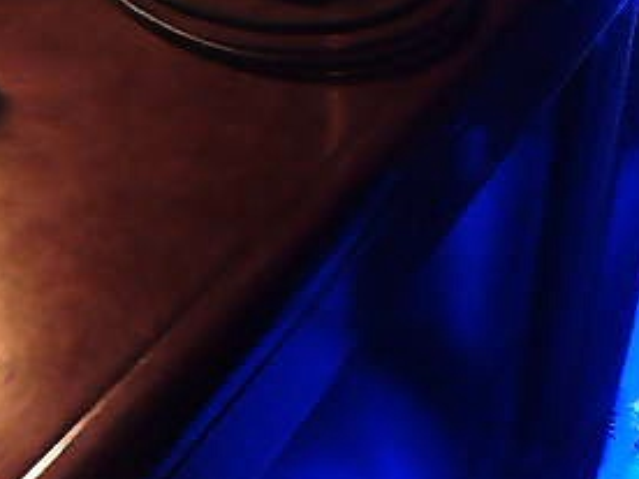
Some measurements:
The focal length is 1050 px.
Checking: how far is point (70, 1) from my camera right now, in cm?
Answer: 39 centimetres
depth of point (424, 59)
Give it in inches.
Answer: 14 inches
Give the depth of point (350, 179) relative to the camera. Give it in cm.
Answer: 31 centimetres
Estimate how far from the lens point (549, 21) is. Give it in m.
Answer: 0.40 metres
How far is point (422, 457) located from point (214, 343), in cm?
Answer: 52 centimetres
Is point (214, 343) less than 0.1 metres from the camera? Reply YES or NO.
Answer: NO
